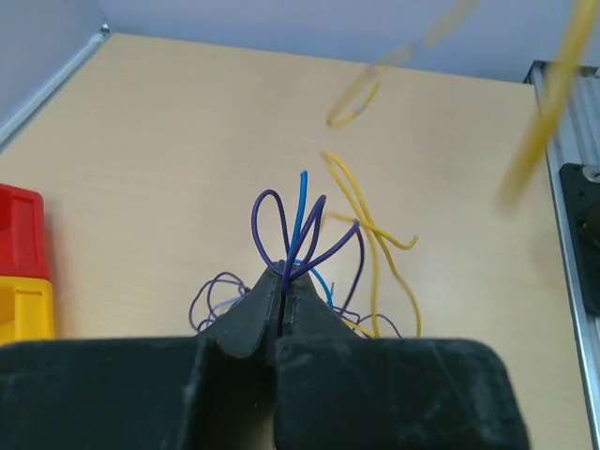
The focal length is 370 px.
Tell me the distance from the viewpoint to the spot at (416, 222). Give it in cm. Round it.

The spot at (416, 222) sits about 41 cm away.

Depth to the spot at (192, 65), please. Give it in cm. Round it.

Roughly 57 cm.

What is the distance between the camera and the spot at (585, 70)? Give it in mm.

The depth is 542 mm.

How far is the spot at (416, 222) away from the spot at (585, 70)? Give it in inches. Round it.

About 16 in, straight-line.

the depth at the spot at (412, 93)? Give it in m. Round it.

Roughly 0.53 m from the viewpoint.

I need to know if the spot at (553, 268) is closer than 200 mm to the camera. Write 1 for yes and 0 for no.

0

